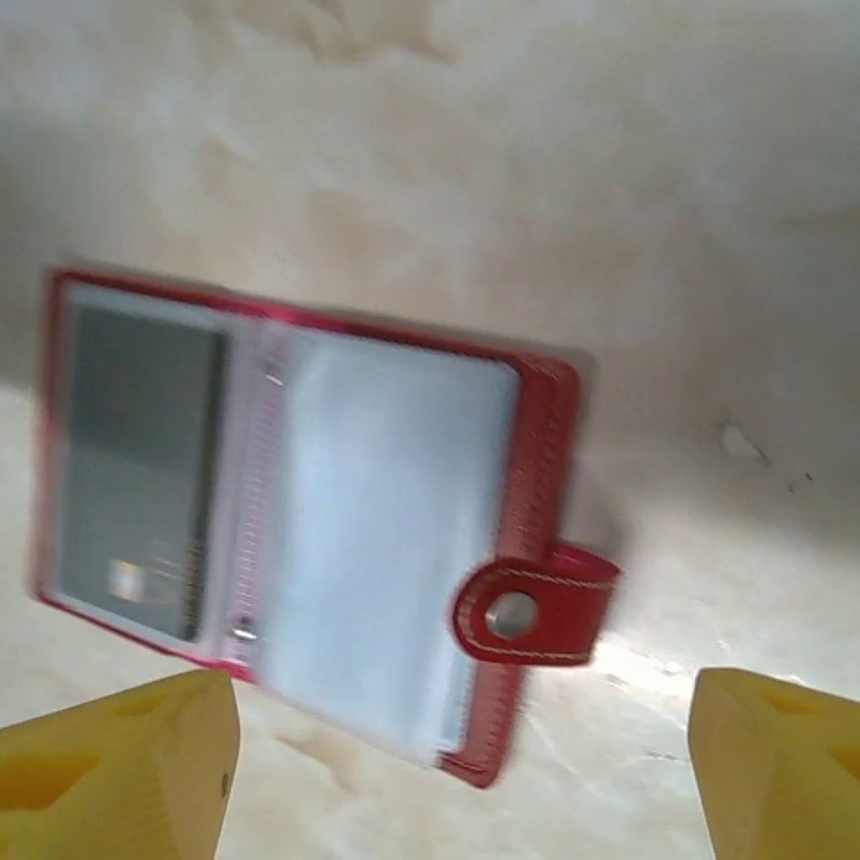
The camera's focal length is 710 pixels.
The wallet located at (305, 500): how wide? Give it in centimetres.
That'd be about 10.7cm.

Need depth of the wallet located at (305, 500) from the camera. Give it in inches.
It's 7.3in away.

